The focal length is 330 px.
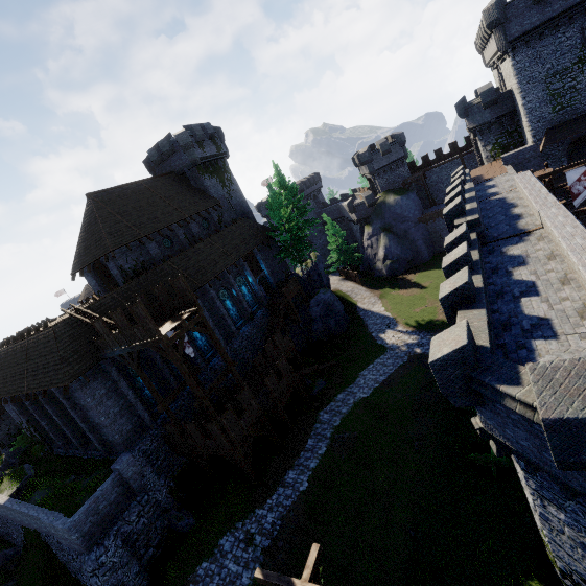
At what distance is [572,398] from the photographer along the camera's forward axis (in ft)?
23.4

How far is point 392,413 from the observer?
2419 cm

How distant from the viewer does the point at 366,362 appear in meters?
32.1

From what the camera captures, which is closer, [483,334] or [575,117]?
[483,334]

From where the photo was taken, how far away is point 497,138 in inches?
1479

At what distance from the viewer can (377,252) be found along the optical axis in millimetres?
50604

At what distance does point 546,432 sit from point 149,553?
70.9ft

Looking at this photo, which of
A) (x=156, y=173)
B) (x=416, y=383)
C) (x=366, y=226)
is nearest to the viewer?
(x=416, y=383)

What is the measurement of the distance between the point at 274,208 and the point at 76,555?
1248 inches

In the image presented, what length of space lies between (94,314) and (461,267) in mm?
21909

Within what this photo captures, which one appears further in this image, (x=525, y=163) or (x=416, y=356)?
(x=525, y=163)

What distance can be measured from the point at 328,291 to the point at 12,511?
104ft

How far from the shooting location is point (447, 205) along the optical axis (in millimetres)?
23652

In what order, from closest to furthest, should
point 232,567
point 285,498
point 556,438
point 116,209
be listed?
point 556,438
point 232,567
point 285,498
point 116,209

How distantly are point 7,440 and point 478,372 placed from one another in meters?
45.0

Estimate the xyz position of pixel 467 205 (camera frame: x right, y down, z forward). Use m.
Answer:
(11.53, -5.86, 22.40)

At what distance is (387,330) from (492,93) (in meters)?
27.0

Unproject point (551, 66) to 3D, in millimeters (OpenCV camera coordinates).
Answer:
(22629, -19980, 29655)

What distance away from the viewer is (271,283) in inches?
1503

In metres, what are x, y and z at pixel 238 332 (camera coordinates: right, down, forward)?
(-5.27, 3.76, 32.13)

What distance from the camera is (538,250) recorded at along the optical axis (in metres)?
16.6

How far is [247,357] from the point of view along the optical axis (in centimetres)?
3110
